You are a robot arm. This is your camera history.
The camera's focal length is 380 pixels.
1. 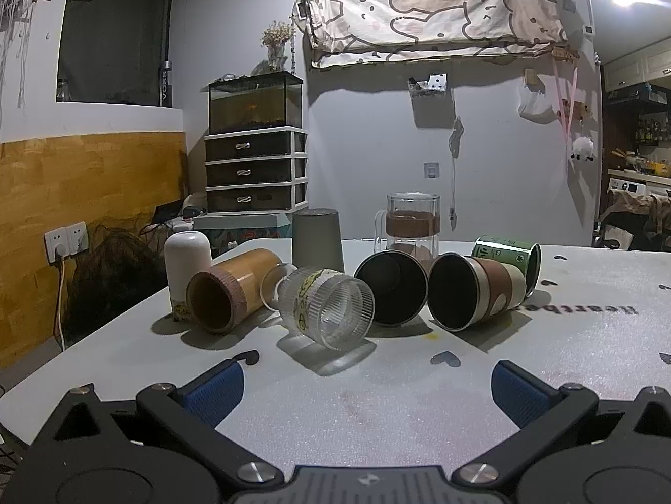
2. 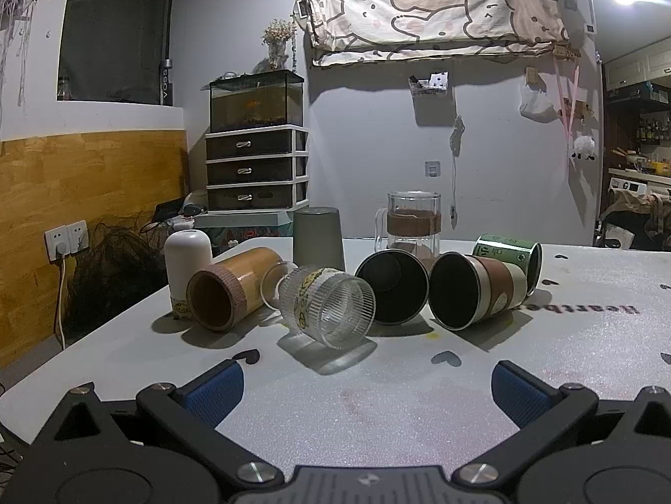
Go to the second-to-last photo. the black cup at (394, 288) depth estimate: 41.8 centimetres.
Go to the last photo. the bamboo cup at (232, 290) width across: 6.9 centimetres.
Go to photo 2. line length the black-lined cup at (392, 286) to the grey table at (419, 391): 14.8 centimetres.
